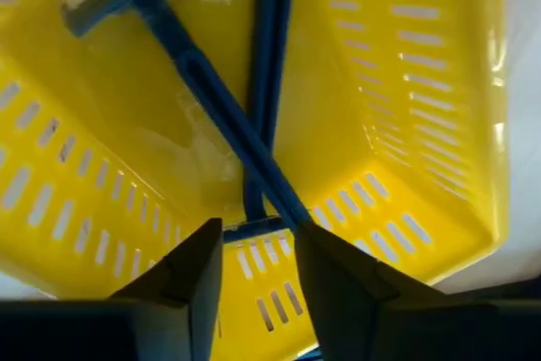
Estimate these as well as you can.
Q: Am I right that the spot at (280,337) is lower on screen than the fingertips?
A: Yes.
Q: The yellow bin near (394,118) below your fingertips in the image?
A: No.
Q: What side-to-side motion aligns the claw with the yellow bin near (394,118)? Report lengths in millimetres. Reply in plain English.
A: Taken left-right from the claw, the yellow bin near (394,118) is located 47 millimetres right.
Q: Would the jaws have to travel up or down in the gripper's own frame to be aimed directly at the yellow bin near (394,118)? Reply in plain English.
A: To aim directly at the yellow bin near (394,118), the end effector must shift, in its own frame, up.
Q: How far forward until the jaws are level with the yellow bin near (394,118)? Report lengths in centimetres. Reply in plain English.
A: Only counting the approach direction, the yellow bin near (394,118) is forward of the fingertip plane by 1.9 centimetres.
